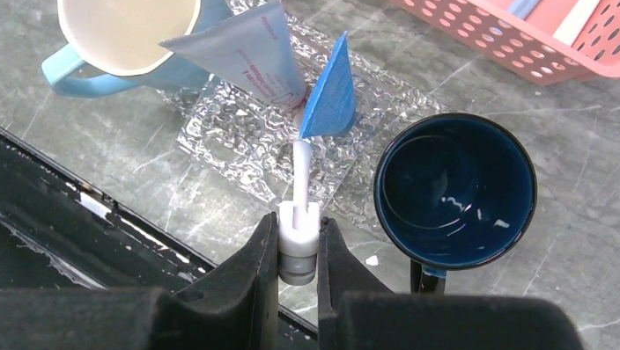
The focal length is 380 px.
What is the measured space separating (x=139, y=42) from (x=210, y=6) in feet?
0.22

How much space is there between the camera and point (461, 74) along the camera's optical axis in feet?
0.96

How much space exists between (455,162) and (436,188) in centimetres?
2.5

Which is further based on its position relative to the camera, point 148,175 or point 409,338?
point 148,175

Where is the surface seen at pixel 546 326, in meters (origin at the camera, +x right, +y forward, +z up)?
(0.020, 0.032, -0.013)

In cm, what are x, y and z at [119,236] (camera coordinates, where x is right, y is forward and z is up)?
(-16.5, 33.3, -5.4)

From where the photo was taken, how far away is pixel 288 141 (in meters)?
0.24

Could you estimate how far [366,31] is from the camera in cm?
30.0

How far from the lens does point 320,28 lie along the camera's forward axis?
11.98 inches

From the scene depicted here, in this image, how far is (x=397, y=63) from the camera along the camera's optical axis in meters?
0.30

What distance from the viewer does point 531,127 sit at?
289 millimetres

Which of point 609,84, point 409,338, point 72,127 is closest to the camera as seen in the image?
point 409,338

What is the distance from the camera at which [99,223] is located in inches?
13.15

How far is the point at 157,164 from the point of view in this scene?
1.070 ft

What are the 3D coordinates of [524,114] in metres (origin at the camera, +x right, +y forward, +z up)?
(0.165, 0.289, 0.046)

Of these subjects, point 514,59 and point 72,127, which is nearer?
point 514,59

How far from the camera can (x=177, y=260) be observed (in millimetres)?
328

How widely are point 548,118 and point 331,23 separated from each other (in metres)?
0.18

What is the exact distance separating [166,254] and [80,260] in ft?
0.26

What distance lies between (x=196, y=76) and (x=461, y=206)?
208 mm

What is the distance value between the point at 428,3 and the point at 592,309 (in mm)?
264

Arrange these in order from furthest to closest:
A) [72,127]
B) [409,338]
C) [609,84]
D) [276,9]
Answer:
[72,127] > [609,84] > [276,9] > [409,338]

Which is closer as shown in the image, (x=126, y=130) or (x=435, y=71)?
(x=435, y=71)
